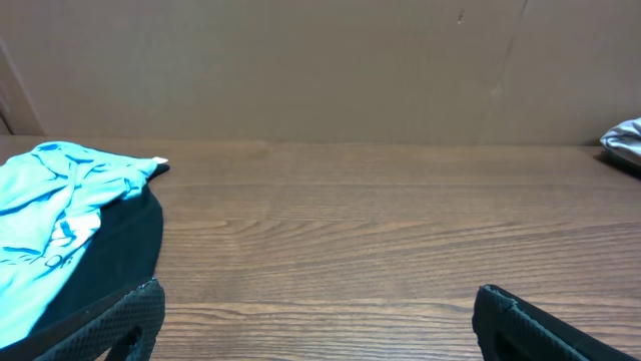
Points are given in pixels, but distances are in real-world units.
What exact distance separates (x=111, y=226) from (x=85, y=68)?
320 mm

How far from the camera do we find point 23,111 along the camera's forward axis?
564 mm

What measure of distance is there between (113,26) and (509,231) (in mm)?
632

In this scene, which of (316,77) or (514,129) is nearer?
(316,77)

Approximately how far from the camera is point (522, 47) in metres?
0.542

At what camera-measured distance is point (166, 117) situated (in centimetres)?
58.2

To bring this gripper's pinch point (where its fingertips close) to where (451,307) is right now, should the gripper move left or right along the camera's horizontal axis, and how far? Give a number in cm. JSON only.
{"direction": "right", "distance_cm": 12.1}

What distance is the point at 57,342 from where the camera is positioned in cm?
5.9

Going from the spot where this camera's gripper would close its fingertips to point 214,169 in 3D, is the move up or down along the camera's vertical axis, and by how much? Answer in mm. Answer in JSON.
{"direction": "up", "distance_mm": 51}

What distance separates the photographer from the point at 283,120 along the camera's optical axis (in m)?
0.597

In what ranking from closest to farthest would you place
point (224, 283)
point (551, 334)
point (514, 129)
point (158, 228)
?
point (551, 334)
point (224, 283)
point (158, 228)
point (514, 129)

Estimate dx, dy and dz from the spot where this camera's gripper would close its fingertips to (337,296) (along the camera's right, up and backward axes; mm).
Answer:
(15, -74, -211)

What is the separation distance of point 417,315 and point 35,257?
14.30 inches

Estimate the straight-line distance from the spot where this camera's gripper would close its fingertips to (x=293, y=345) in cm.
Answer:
19.5

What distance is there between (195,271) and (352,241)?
0.559ft

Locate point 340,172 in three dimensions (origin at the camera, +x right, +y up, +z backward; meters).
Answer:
(0.029, 0.013, -0.518)

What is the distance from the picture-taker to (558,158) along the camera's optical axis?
0.599 m

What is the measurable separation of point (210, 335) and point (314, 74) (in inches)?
16.77

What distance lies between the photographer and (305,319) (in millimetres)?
283

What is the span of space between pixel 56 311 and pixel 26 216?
5.45 inches

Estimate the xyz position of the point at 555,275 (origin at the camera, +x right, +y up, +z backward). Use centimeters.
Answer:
(24.8, -10.0, -34.2)

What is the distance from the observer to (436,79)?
1.858ft

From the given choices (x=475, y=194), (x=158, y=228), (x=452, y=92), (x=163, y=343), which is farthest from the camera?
(x=452, y=92)

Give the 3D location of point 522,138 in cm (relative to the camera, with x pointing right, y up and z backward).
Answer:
(40.1, 8.5, -64.6)

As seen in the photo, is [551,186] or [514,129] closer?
[551,186]

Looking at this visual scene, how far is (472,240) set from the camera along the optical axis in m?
0.387

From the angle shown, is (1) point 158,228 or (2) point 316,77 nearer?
(1) point 158,228
